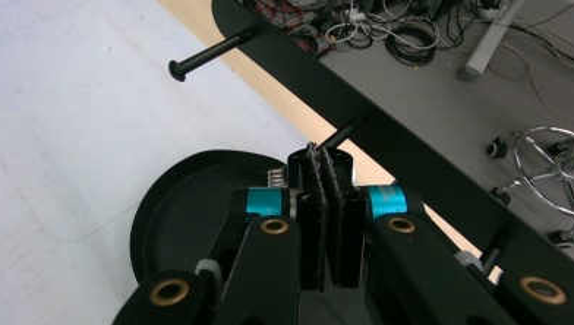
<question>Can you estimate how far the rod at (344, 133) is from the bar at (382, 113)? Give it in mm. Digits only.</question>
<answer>15</answer>
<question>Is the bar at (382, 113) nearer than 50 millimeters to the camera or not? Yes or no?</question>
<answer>No.</answer>
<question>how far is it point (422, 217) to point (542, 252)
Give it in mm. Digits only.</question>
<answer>40</answer>
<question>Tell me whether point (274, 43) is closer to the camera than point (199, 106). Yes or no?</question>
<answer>Yes.</answer>
